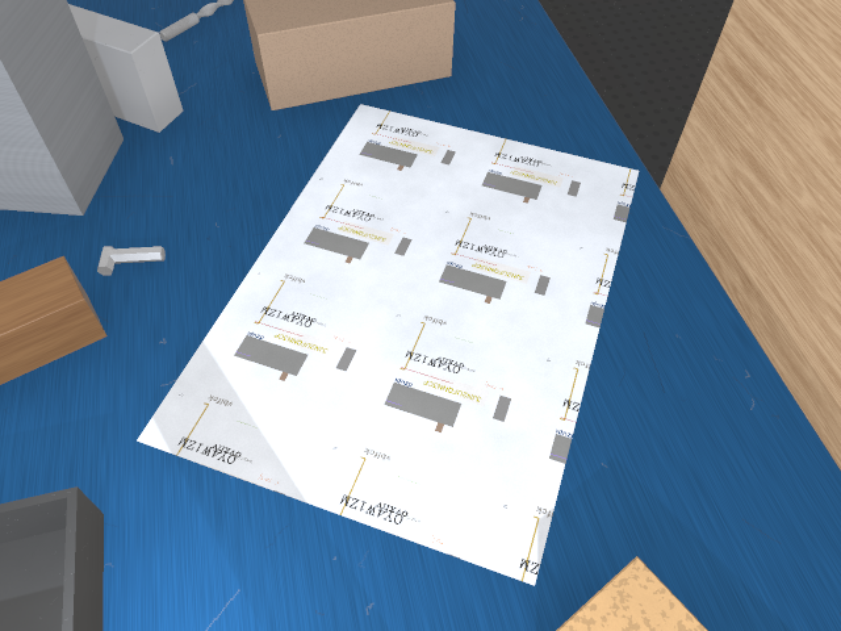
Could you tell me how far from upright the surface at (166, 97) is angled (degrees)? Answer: Approximately 0°.
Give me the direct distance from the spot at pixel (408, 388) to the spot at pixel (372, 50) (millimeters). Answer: Approximately 267 mm.
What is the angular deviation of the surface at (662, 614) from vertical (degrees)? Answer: Approximately 90°.
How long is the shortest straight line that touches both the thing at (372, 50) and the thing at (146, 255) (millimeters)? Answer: Approximately 149 mm.
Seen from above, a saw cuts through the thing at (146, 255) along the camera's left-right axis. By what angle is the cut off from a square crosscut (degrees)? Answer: Approximately 84°.
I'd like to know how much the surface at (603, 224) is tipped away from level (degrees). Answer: Approximately 0°.
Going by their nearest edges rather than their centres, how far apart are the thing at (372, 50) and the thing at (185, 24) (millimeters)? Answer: Approximately 77 mm.
